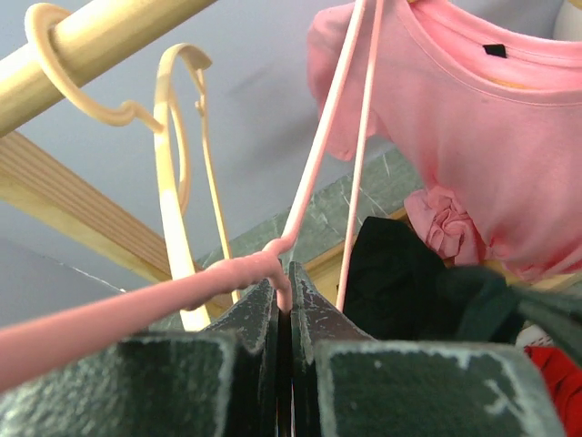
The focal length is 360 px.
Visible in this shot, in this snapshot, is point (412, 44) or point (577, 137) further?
point (412, 44)

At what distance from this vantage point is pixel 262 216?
802 mm

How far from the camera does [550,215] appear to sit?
366mm

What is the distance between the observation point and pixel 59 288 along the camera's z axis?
64.5 cm

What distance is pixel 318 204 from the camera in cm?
77.8

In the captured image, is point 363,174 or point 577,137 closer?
point 577,137

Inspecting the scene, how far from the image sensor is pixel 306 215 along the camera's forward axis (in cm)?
77.6

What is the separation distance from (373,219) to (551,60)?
15.57 inches

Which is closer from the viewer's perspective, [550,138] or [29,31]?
[29,31]

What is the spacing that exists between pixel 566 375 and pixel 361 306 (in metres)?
0.290

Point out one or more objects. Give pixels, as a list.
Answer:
- empty cream hanger (173, 137)
- pink hanger (318, 155)

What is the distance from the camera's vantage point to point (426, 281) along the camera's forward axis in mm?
581

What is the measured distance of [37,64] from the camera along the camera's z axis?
0.170 meters

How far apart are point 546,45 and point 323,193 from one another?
0.537 meters

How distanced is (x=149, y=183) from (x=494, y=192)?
0.543m

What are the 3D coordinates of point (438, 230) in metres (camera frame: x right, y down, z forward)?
(0.254, 0.017, 0.607)

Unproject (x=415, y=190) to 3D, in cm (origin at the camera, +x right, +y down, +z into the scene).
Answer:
(24.9, -6.0, 70.9)

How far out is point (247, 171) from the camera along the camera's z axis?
0.696m
